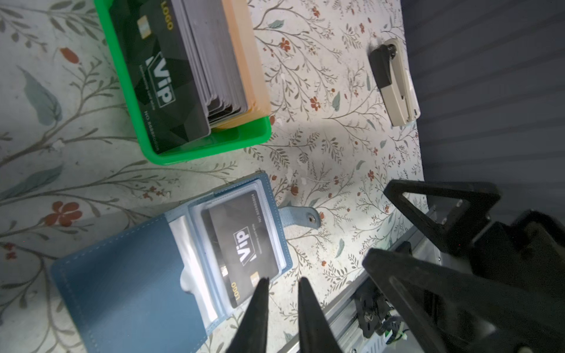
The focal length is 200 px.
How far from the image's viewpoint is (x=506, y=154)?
16.80 inches

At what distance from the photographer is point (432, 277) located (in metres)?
0.094

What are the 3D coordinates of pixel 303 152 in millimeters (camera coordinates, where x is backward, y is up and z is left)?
(-250, 28, -27)

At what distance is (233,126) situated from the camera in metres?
0.176

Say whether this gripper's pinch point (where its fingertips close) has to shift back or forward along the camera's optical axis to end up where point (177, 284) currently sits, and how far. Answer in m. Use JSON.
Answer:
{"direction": "forward", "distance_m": 0.050}

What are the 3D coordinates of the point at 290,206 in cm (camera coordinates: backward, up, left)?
(-21.6, -3.0, -0.9)

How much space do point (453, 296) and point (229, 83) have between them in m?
0.169

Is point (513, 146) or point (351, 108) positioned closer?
point (351, 108)

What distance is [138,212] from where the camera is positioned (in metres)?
0.144

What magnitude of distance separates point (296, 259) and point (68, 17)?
26.4 centimetres

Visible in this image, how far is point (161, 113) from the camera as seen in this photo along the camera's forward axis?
138mm

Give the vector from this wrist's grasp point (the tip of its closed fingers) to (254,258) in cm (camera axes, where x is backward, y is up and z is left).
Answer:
(-9.4, -2.1, 2.6)

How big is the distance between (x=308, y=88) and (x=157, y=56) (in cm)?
18.1

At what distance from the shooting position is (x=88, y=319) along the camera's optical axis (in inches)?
4.27

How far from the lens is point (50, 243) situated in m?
0.117

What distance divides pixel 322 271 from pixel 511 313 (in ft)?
0.644

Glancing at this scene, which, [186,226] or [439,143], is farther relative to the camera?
[439,143]

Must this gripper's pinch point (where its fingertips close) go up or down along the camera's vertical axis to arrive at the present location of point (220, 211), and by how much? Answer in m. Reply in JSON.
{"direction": "up", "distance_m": 0.023}

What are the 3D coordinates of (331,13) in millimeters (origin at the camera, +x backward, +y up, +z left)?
(-303, 235, -75)

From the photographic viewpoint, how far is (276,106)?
22.8 cm

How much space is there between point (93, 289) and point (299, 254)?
7.13 inches

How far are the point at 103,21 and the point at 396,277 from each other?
0.206 metres

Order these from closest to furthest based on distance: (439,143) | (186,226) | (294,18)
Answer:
1. (186,226)
2. (294,18)
3. (439,143)

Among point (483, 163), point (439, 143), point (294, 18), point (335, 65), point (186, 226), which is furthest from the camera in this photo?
point (439, 143)

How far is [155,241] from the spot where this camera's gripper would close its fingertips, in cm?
9.6

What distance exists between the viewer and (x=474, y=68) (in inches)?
17.33

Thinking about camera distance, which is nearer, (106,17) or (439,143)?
(106,17)
